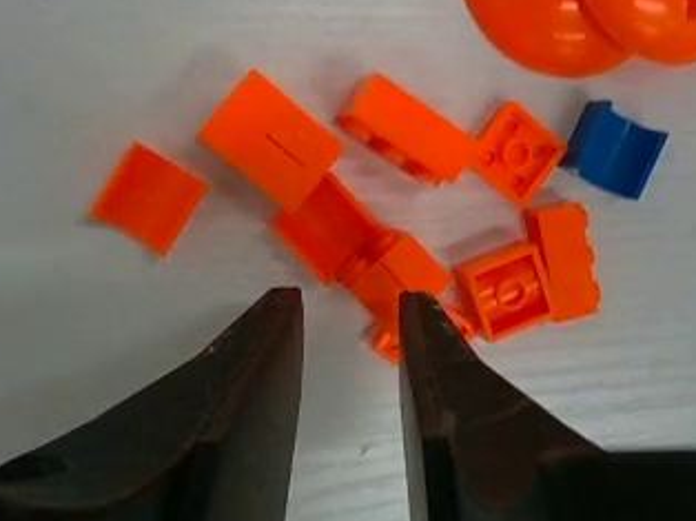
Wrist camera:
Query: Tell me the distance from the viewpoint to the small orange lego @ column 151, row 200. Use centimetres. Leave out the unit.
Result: 15.9
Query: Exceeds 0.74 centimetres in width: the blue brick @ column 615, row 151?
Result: Yes
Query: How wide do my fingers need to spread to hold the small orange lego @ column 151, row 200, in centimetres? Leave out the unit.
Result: 1.5
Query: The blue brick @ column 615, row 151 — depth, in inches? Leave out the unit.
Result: 7.1
